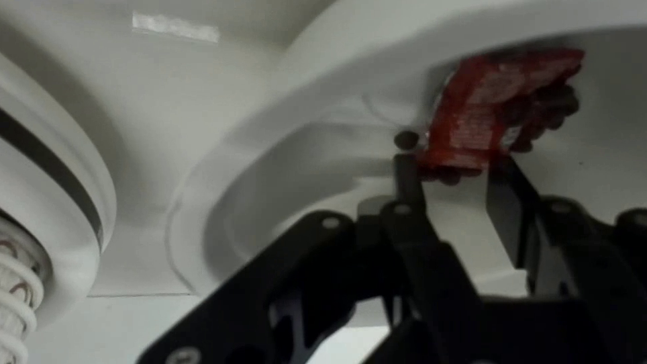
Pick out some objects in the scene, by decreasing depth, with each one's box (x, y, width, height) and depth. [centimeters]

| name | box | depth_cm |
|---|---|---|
| small brown candy | [394, 130, 25, 21] | 16.5 |
| small brown candy | [438, 167, 23, 19] | 16.4 |
| small brown candy | [501, 97, 31, 29] | 14.1 |
| red snack packet | [419, 48, 165, 121] | 13.9 |
| small brown candy | [534, 84, 41, 21] | 13.8 |

